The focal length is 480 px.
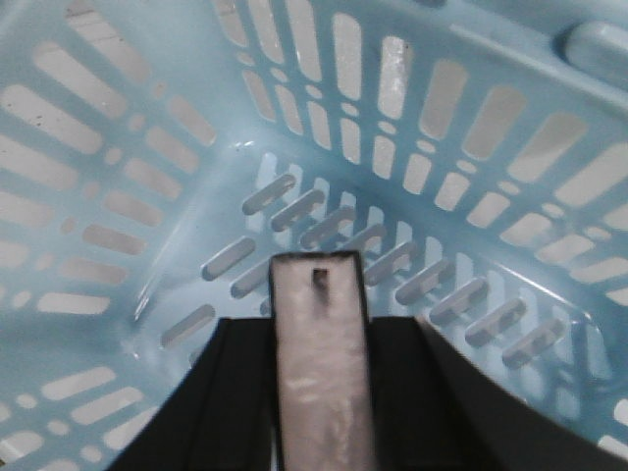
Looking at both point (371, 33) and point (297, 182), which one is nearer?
point (371, 33)

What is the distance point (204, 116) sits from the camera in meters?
0.262

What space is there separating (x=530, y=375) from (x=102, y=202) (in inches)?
9.55

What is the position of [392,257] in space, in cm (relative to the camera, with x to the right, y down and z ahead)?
(4.9, 2.0, 28.9)

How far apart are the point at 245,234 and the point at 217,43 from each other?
0.402 feet

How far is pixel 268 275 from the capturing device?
297mm

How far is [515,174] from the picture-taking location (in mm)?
190

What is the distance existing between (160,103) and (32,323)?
12.0cm

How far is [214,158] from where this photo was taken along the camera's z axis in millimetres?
298

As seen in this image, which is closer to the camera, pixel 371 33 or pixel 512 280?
pixel 371 33

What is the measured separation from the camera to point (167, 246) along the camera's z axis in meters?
0.302

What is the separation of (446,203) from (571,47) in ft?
0.452

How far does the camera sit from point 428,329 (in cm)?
10.5

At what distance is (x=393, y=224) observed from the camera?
29.3 cm

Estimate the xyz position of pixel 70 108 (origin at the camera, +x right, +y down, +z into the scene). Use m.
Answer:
(-0.095, -0.046, 0.193)

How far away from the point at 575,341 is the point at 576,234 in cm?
9.3

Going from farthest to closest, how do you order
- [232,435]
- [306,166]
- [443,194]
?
[306,166], [443,194], [232,435]

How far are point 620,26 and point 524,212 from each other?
10.8 cm

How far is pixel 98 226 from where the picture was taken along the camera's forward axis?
24.1 centimetres

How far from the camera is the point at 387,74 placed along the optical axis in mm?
177

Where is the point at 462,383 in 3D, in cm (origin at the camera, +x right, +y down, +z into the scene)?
(2.6, 2.8, 8.4)

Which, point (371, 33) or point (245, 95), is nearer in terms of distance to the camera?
point (371, 33)

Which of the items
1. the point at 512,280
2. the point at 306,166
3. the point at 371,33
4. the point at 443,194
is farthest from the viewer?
the point at 306,166
